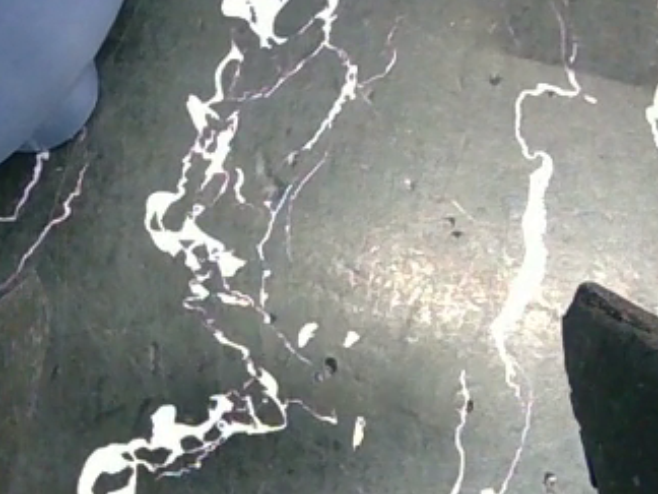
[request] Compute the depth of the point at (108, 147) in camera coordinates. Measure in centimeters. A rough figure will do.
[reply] The point at (108, 147) sits about 24 cm away.
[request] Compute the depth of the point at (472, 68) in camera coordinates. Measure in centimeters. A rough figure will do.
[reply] The point at (472, 68) sits about 25 cm away.
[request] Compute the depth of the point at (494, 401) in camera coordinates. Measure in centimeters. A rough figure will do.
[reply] The point at (494, 401) sits about 23 cm away.
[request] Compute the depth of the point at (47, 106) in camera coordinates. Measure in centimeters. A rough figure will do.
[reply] The point at (47, 106) sits about 20 cm away.
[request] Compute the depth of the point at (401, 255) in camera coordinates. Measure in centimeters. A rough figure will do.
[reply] The point at (401, 255) sits about 24 cm away.
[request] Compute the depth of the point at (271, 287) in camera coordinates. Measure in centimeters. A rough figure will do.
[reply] The point at (271, 287) sits about 24 cm away.
